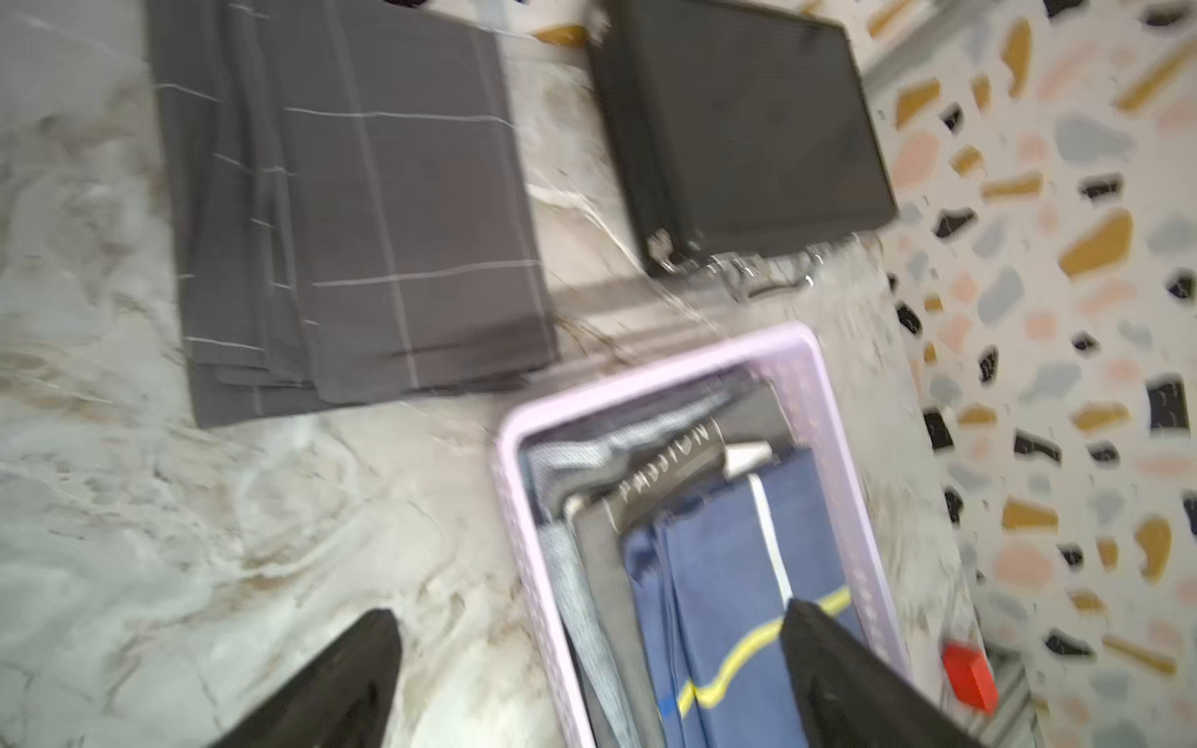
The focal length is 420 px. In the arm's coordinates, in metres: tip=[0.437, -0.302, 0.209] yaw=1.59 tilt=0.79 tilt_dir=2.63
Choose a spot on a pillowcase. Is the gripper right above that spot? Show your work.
Pillowcase: at (412, 237)
Where the gripper would land: (453, 522)
Error right in the image ≈ -0.037 m
Error up in the image ≈ 0.165 m
Image right, in the arm's axes = (cos(yaw), sin(yaw)) = (cos(1.59), sin(1.59)) = (-0.019, 1.000)
Image up, in the arm's axes = (-sin(yaw), cos(yaw)) = (-1.000, -0.019)
Move = error right · image right + error up · image up = -0.037 · (-0.019, 1.000) + 0.165 · (-1.000, -0.019) = (-0.164, -0.040) m
Target = tip + move = (0.437, -0.302) + (-0.164, -0.040) = (0.273, -0.342) m
Distance to move = √((-0.164)² + (-0.040)²) = 0.169 m
Lined up (within 0.02 m)? 0.169 ≥ 0.02, so no
